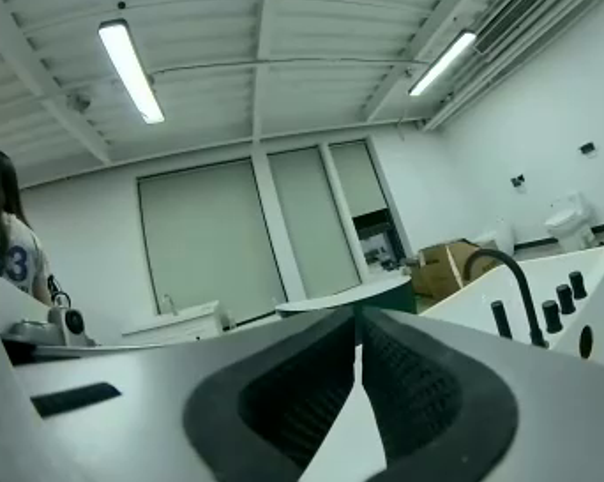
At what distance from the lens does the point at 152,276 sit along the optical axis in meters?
3.313

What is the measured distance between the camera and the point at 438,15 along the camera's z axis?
172.0cm

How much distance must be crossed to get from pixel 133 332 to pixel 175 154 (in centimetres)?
222.2

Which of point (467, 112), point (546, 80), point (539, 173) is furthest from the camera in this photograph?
point (467, 112)

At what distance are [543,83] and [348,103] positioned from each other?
2721mm

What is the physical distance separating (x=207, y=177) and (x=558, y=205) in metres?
4.566

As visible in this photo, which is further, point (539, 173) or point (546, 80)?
point (539, 173)

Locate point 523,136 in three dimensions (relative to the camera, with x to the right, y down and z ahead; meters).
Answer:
(3.037, -1.309, 2.676)

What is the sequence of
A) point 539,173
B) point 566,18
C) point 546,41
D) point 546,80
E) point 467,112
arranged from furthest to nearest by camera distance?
point 467,112 > point 539,173 > point 546,80 > point 546,41 > point 566,18

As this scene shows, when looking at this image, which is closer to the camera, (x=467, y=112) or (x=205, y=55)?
(x=205, y=55)

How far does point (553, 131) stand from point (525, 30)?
1358 mm

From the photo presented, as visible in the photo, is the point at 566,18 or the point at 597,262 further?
the point at 566,18

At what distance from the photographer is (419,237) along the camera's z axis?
379.4 centimetres

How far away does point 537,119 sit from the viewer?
7.783 ft

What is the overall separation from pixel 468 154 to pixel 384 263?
92.88 inches

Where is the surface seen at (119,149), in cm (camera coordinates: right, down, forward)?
(-236.6, -102.2, 305.0)

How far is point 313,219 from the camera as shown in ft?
12.336

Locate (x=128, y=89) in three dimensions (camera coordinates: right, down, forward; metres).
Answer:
(-1.421, -1.079, 1.752)

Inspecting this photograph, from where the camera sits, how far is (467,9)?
1741 millimetres

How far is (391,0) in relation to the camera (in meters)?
1.648

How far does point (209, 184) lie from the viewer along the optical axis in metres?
3.562

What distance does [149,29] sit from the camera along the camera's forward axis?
1565 mm

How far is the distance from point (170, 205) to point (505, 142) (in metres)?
4.811
